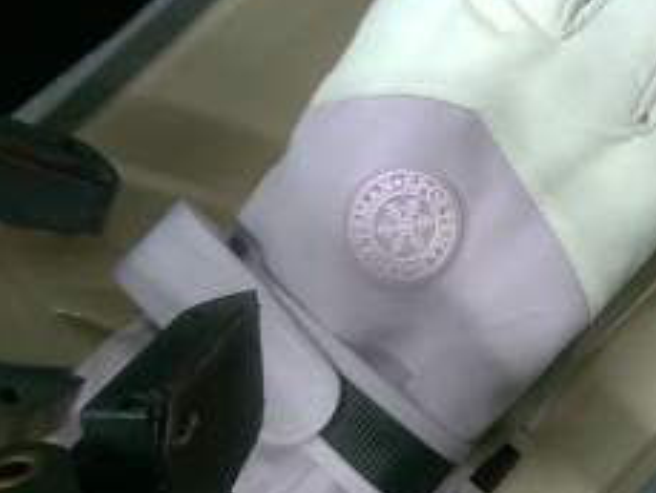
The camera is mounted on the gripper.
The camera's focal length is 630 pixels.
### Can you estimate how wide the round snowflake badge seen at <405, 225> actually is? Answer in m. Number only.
0.027

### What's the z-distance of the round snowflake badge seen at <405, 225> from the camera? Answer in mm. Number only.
154

